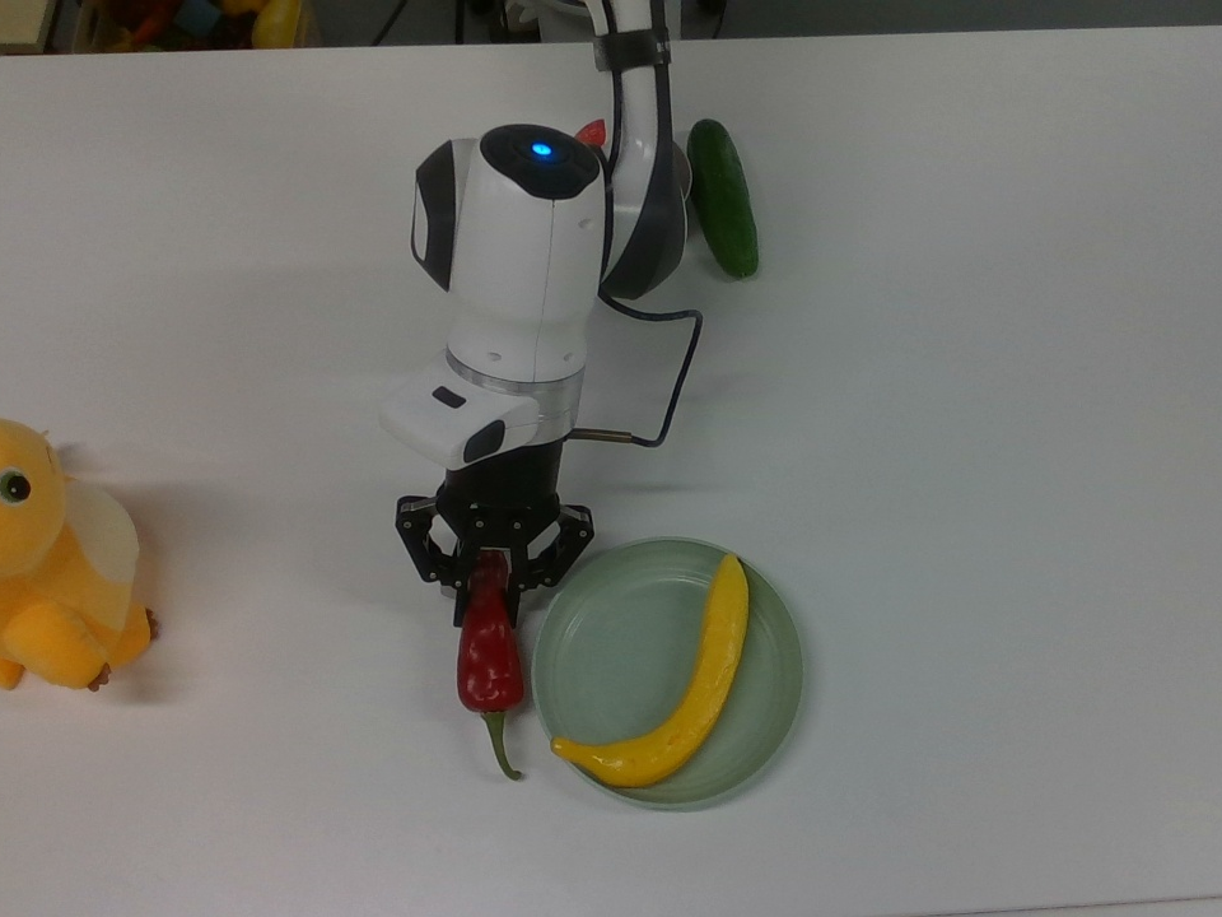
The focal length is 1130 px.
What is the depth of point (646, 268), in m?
0.761
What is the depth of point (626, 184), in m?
0.739
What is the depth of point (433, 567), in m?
0.789
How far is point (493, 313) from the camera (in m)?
0.659
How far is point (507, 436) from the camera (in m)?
0.689
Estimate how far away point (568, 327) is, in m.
0.678
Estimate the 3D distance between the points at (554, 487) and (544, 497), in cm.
1.3
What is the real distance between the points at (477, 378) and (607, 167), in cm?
16.9
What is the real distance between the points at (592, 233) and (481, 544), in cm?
24.3
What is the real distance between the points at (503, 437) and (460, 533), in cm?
11.9
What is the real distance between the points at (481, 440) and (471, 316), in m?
0.073
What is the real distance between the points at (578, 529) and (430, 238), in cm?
22.2
